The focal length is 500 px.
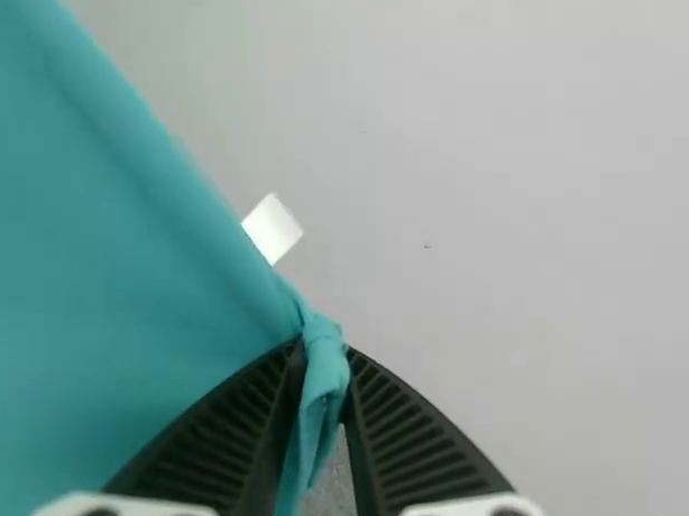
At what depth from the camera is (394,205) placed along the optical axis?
308 millimetres

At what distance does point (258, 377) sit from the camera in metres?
0.106

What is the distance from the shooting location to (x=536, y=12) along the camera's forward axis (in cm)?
29.9

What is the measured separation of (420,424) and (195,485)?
39 millimetres

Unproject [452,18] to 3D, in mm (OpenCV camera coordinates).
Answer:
(65, -143, 303)

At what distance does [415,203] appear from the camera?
30.7cm

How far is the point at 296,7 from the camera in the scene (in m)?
0.311

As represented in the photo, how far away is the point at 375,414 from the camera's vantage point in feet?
0.314

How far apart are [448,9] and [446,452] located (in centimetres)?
28.8

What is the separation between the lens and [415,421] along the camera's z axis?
0.305 ft

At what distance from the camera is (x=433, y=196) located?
1.004ft

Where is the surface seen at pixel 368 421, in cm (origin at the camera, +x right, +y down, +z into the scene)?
(0.4, 3.0, 9.4)

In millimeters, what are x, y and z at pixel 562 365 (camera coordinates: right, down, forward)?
(132, 65, 303)

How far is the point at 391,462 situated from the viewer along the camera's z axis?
84 millimetres
